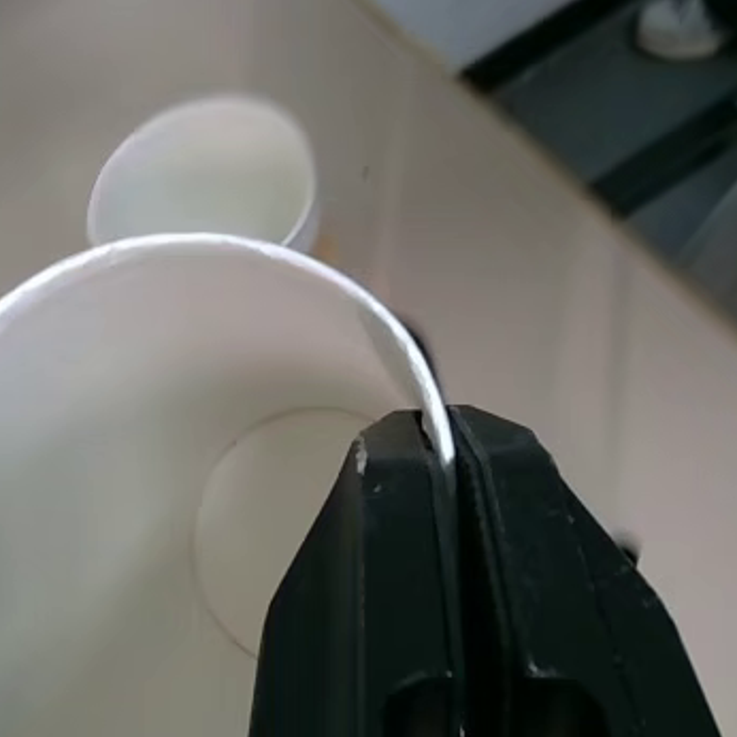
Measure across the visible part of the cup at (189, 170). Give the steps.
True size: about 6.6 cm
Opposite edges: (105, 167), (313, 176)
Apparent size = sqrt((313 - 105)^2 + (176 - 167)^2) = 208 px
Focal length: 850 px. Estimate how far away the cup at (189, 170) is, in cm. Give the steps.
Distance = focal length * true size / apparent size = 850 * 6.6 / 208 = 27.0 cm
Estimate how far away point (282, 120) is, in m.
0.26
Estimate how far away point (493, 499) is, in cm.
7.2
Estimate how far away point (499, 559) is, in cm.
6.6
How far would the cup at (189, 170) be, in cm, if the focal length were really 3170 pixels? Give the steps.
Distance = focal length * true size / apparent size = 3170 * 6.6 / 208 = 100.6 cm
